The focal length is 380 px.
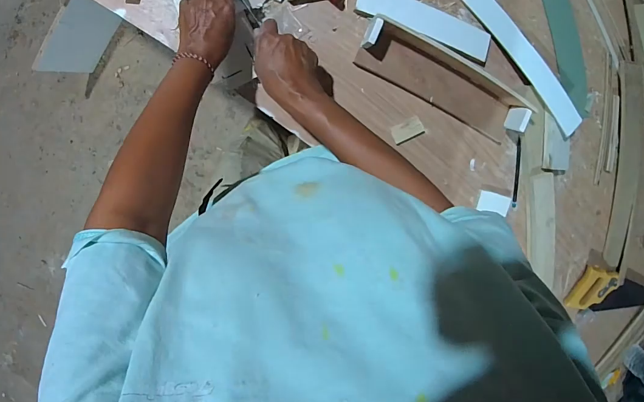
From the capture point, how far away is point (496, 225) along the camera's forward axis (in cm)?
33.4

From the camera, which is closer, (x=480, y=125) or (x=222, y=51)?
(x=222, y=51)

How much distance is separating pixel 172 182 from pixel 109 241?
0.090 meters

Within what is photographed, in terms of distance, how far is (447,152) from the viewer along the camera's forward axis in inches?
21.12

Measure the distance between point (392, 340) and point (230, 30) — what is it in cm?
36.3

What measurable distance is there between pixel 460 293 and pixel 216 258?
168mm

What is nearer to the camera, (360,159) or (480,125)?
(360,159)

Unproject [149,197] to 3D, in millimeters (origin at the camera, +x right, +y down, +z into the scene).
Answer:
(-137, -3, 278)

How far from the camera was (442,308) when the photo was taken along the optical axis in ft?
0.711

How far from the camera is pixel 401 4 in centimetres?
47.0

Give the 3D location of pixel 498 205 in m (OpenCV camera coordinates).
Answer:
(0.287, 0.008, 0.556)

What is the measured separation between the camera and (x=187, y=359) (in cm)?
19.3

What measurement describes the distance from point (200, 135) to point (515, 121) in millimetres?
1065

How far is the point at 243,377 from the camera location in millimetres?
186

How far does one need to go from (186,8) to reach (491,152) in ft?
1.570

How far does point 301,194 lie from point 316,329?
0.457 feet

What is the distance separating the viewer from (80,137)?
3.950 ft

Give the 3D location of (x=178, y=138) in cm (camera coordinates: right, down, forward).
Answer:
(-13.0, -5.8, 32.1)

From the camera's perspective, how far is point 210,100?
48.33 inches

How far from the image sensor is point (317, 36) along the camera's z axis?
47.8cm
